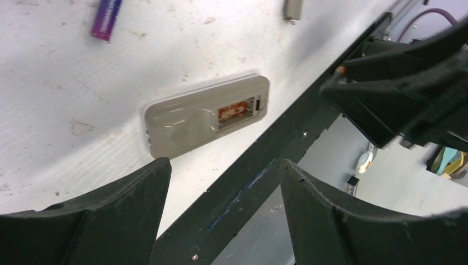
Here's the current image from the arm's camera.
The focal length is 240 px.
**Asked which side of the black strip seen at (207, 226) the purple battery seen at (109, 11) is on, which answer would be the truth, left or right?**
left

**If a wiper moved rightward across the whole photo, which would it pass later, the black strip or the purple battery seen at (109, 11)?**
the black strip

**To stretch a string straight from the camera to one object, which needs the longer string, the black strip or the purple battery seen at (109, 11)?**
the black strip

